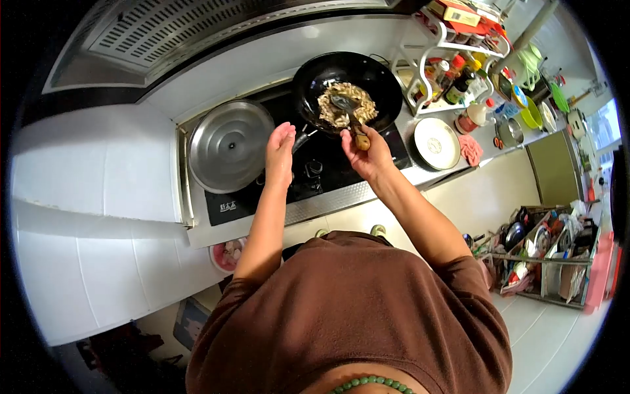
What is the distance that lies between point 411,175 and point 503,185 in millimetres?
2606

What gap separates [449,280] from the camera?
9.55 inches

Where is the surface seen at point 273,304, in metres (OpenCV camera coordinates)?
(-0.061, 0.140, 0.230)

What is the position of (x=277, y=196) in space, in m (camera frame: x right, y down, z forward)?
(-0.080, 0.000, 0.379)

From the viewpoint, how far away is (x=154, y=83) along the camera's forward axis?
0.35 meters

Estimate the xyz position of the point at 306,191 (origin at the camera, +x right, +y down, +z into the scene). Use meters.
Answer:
(-0.044, -0.015, 0.646)

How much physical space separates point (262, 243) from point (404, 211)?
26.8 centimetres

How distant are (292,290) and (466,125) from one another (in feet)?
2.64

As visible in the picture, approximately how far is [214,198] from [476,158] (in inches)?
39.79

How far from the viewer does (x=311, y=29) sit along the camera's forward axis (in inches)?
25.00

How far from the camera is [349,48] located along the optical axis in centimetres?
65.0

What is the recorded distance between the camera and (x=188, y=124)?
2.274ft

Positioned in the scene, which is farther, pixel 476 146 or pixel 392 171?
pixel 476 146

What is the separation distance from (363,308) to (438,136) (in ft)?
2.25

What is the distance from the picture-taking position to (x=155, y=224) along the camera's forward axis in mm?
855

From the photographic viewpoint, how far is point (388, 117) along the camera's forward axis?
56.3 cm

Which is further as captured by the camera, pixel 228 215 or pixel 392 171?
pixel 228 215

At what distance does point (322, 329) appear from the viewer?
0.610 feet

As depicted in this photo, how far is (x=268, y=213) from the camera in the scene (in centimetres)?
37.4

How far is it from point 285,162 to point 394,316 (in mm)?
318
